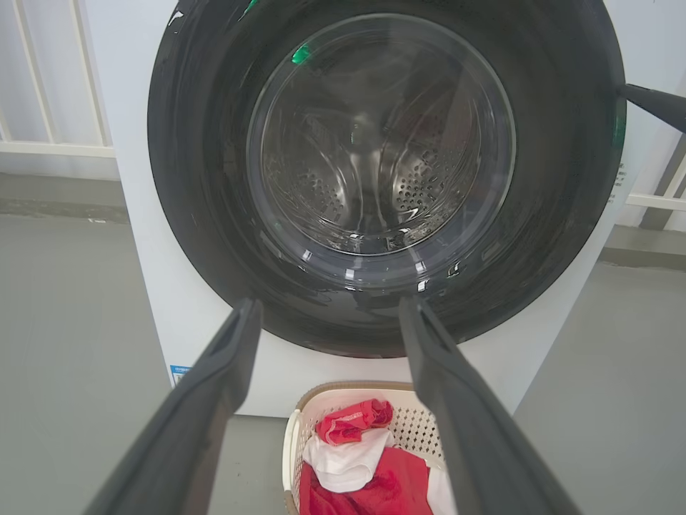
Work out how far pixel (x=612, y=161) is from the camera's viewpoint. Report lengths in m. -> 0.360 m
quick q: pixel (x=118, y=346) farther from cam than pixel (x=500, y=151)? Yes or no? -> Yes
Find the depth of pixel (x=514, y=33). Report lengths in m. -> 0.331 m
